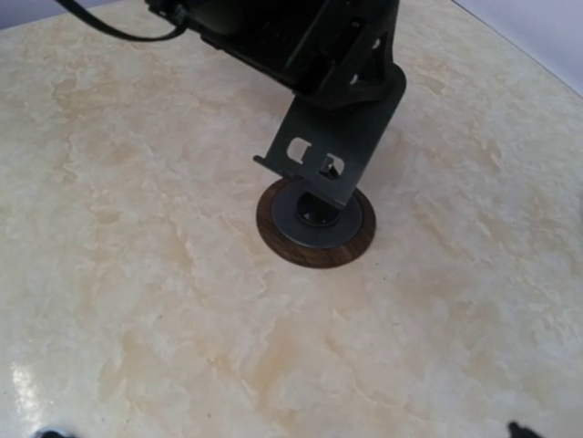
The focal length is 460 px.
Query: Compare the depth of the point at column 492, row 111 and the point at column 385, row 254. Which is farther?
Result: Between the point at column 492, row 111 and the point at column 385, row 254, the greater distance from the camera belongs to the point at column 492, row 111.
Query: How far off is the point at column 385, row 254 from the point at column 492, row 111?
Result: The distance of the point at column 492, row 111 from the point at column 385, row 254 is about 9.7 inches.
Query: depth from camera for the point at column 346, row 54
Result: Measured from the camera, the point at column 346, row 54 is 8.6 inches away.
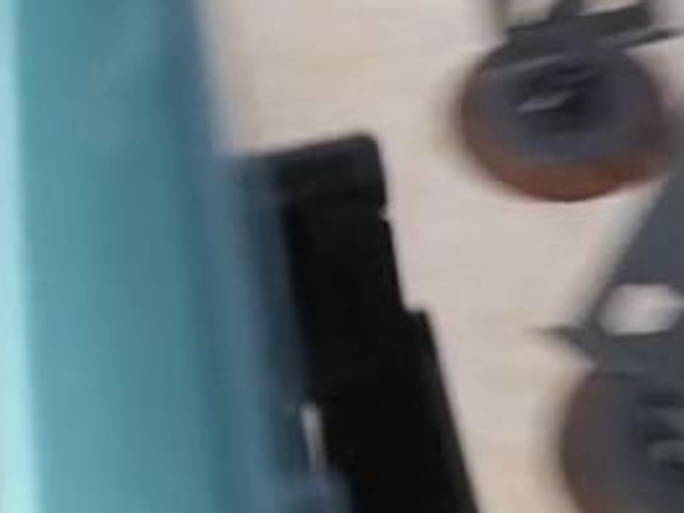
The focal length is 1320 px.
Query: Compare the depth of the point at column 496, row 509 and the point at column 426, row 182. Which is farther?
Result: Between the point at column 496, row 509 and the point at column 426, row 182, the greater distance from the camera belongs to the point at column 426, row 182.
Query: How far off is the point at column 633, row 371 from the point at column 356, row 110?
Result: The distance of the point at column 356, row 110 from the point at column 633, row 371 is about 8.2 inches.
Query: depth from camera for the point at column 462, row 138
Result: Measured from the camera, the point at column 462, row 138 is 20.6 inches away.
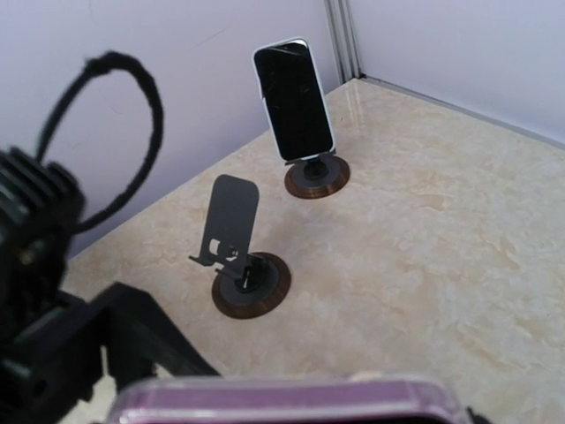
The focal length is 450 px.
Query: Compare the depth of the point at column 132, row 130 and the point at column 77, row 321. Which is farther?
Result: Between the point at column 132, row 130 and the point at column 77, row 321, the greater distance from the camera belongs to the point at column 132, row 130.
Query: How far off is the point at column 307, row 23 from the point at column 475, row 264?
Result: The distance of the point at column 475, row 264 from the point at column 307, row 23 is about 21.2 inches.
Query: depth from camera for the point at column 475, row 264
Result: Measured from the camera, the point at column 475, row 264 is 18.0 inches away.
